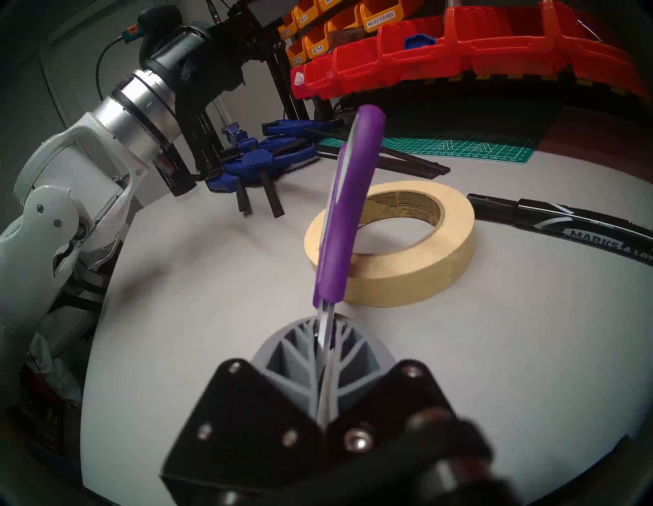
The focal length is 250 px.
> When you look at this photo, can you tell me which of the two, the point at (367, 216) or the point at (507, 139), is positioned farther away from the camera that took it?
The point at (507, 139).
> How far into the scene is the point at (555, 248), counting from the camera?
5.1 inches.
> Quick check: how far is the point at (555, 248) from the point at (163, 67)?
12.8 inches.
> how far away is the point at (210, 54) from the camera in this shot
7.5 inches.
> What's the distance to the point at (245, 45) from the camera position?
7.5 inches.
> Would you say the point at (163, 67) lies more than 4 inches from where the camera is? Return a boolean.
True
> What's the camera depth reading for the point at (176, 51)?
7.3 inches.
